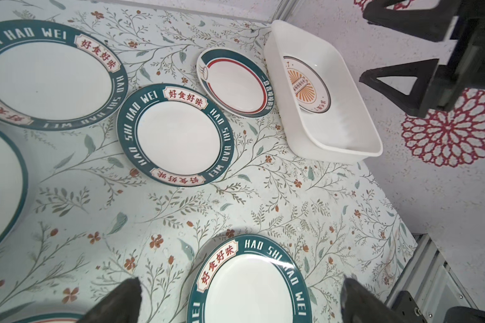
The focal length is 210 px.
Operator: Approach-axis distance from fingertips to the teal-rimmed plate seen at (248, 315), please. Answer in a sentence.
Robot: It's 4.3 inches.
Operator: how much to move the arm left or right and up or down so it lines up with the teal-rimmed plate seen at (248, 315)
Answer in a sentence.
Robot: Move 0.3 inches right and 8.2 inches down to align with the teal-rimmed plate seen at (248, 315).
